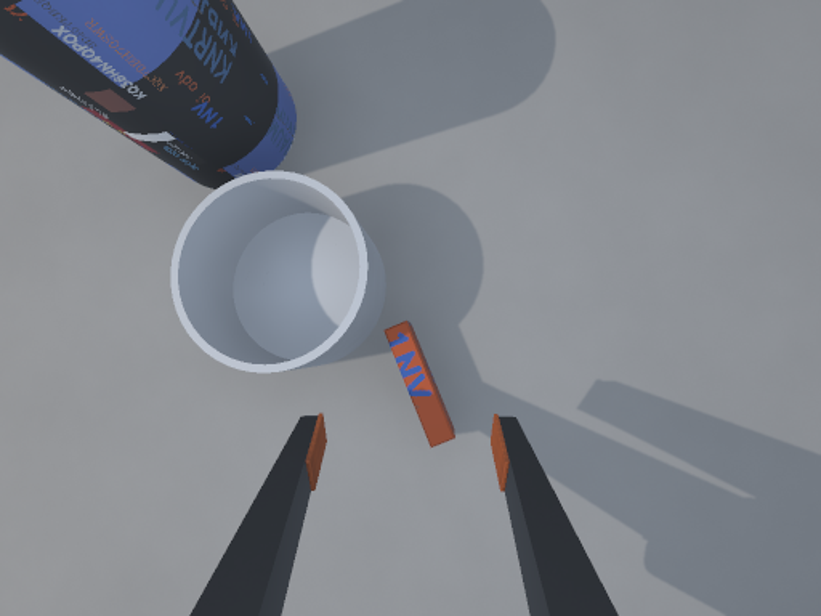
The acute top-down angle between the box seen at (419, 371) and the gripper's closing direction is 68 deg.
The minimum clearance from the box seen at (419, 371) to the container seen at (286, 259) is 0.7 cm.
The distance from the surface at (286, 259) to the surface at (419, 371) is 8.3 cm.
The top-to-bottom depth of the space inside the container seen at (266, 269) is 4.0 cm.
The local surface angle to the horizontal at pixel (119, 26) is 90 deg.
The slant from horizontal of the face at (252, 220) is 90 deg.
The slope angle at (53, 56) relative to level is 90 deg.
